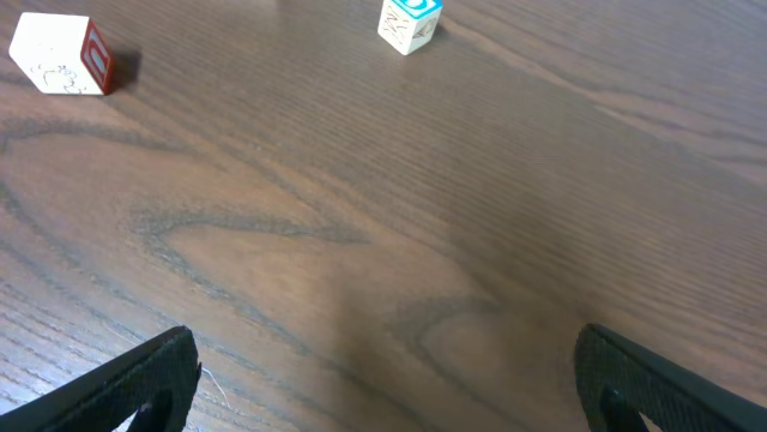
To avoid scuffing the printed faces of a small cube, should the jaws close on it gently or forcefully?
Gently
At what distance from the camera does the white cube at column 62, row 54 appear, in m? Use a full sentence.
The depth of the white cube at column 62, row 54 is 0.197 metres.
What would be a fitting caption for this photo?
Two small patterned cubes sit far apart in front of an open black gripper.
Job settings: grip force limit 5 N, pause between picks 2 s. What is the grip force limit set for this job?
5 N
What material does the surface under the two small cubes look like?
Wood
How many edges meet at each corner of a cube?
Three edges
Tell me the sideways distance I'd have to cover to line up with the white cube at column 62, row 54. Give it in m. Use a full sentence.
With respect to the gripper tips, the lateral displacement of the white cube at column 62, row 54 is 0.163 metres left.
